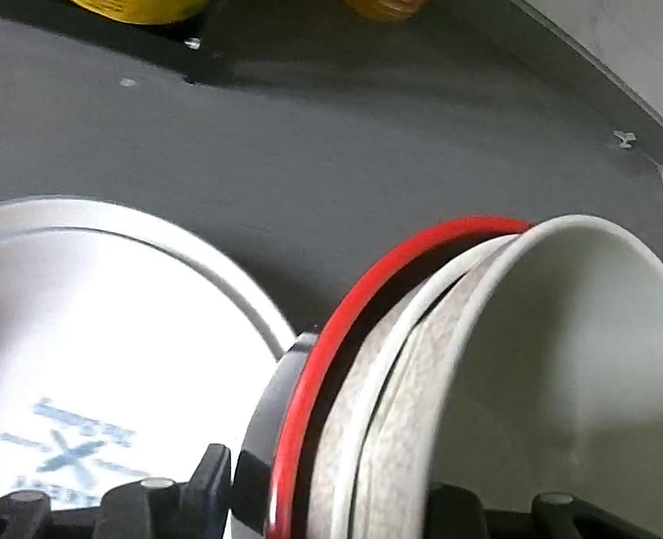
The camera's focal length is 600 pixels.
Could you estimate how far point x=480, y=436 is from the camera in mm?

196

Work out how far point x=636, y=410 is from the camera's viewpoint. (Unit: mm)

182

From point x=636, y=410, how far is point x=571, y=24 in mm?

449

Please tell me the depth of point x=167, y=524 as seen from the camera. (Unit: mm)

95

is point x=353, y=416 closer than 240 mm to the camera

yes

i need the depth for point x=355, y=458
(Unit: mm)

102

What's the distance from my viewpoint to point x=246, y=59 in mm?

348

